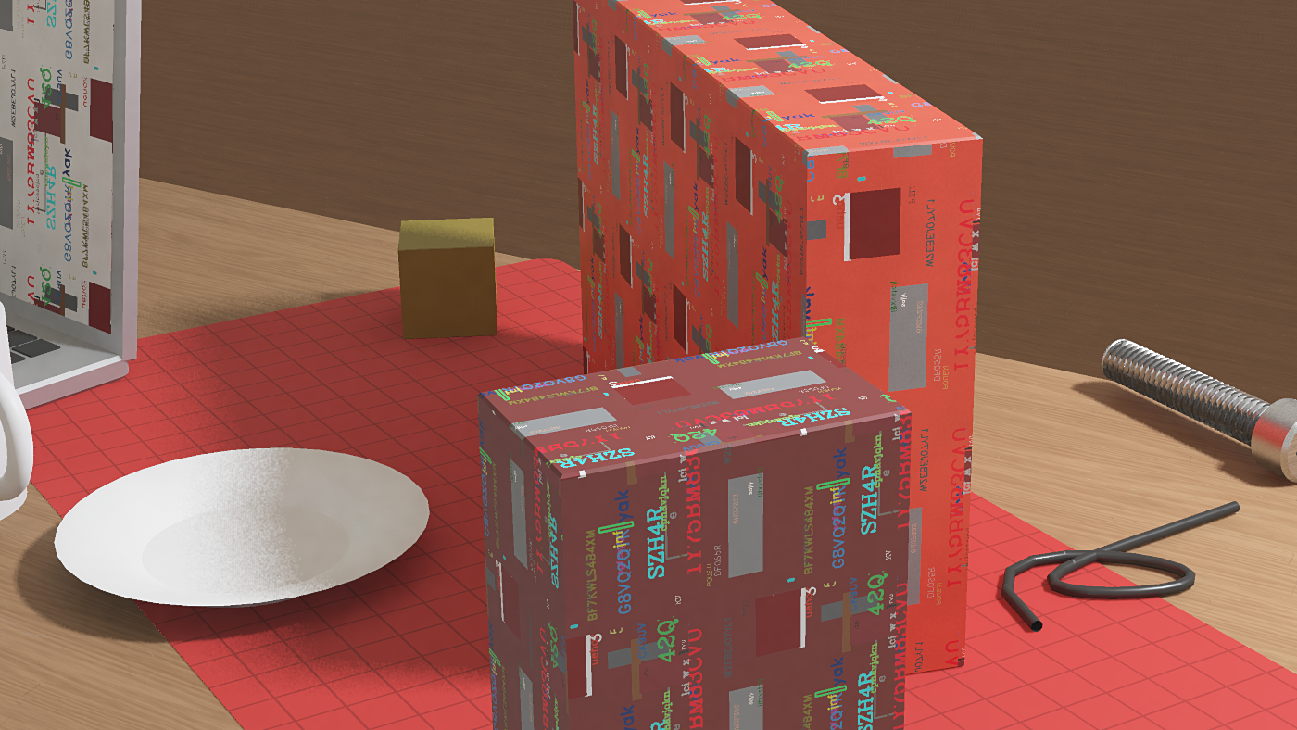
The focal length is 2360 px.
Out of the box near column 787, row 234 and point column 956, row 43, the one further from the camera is point column 956, row 43.
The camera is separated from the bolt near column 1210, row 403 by 39.3 inches.
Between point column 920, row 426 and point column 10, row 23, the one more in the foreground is point column 920, row 426.
